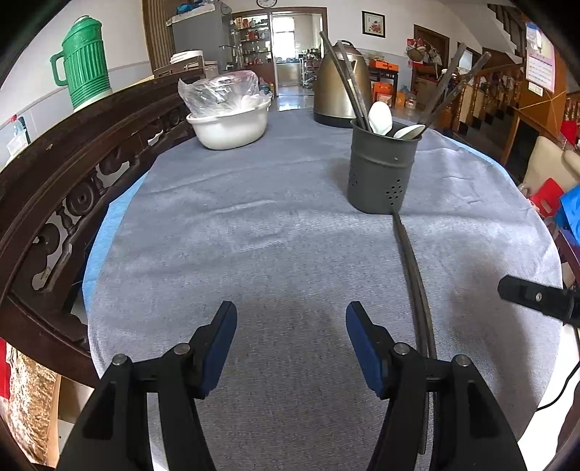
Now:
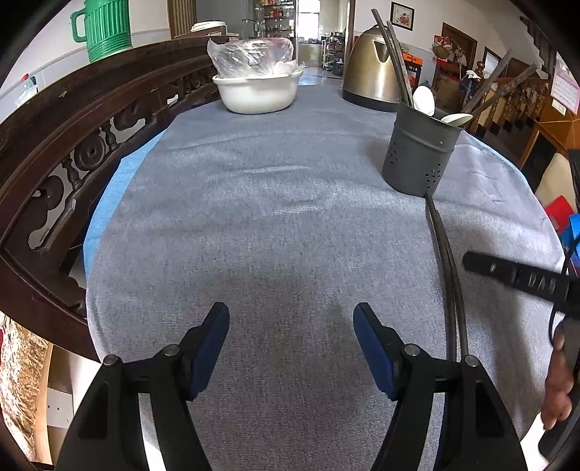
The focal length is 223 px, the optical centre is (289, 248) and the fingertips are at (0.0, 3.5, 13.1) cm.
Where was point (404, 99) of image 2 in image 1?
[359, 121]
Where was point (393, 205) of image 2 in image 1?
[357, 227]
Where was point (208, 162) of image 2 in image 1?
[185, 204]
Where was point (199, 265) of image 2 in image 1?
[180, 302]
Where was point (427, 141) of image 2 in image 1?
[381, 160]
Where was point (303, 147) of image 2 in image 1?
[270, 180]
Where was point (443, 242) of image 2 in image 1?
[409, 257]
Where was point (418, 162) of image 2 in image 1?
[377, 182]
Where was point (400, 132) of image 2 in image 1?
[356, 155]
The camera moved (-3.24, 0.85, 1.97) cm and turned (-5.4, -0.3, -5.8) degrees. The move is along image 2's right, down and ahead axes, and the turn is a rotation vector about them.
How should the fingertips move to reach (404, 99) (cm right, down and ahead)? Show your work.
Same point in image 1: (359, 121)
Lens distortion: too large to triangulate
Depth by eye ≈ 18.6 cm
Right of the camera ≈ 13.1 cm
Down from the camera ≈ -17.1 cm
From the fingertips = (right, down, depth) - fingertips = (13.1, -17.1, 18.6) - (0.0, 3.5, 13.1) = (13.1, -20.6, 5.5) cm
Between the fingers? no
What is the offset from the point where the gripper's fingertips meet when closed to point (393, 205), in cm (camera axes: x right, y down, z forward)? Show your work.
Same point in image 1: (357, 227)
Lens distortion: too large to triangulate
Depth by eye ≈ 21.7 cm
Right of the camera ≈ 11.2 cm
Down from the camera ≈ -4.6 cm
From the fingertips = (right, down, depth) - fingertips = (11.2, -4.6, 21.7) - (0.0, 3.5, 13.1) = (11.2, -8.1, 8.6) cm
Between the fingers? no
